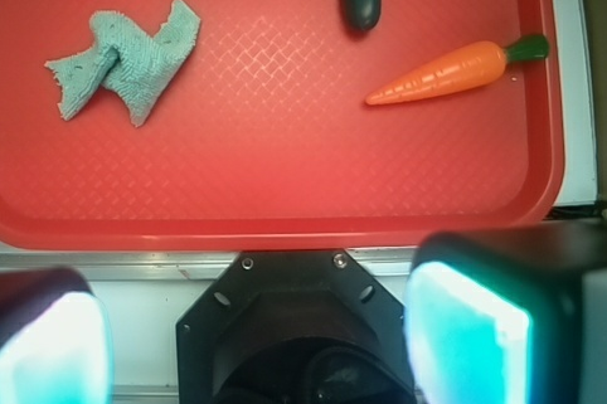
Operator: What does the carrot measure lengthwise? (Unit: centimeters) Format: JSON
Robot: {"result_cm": 13.1}
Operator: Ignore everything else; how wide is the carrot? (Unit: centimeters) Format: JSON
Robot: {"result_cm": 2.6}
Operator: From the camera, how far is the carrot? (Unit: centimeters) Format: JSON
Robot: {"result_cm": 26.6}
